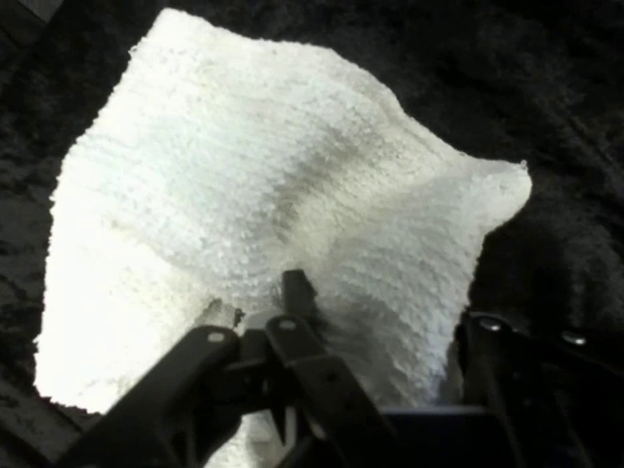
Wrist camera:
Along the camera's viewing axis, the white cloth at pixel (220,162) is 0.146 metres out.
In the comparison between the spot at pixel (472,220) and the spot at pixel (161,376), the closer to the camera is the spot at pixel (161,376).
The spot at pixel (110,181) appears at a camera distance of 0.143 metres.
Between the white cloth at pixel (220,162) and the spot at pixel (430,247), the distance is 0.067 metres.
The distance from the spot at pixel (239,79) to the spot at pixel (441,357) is 0.102 metres.
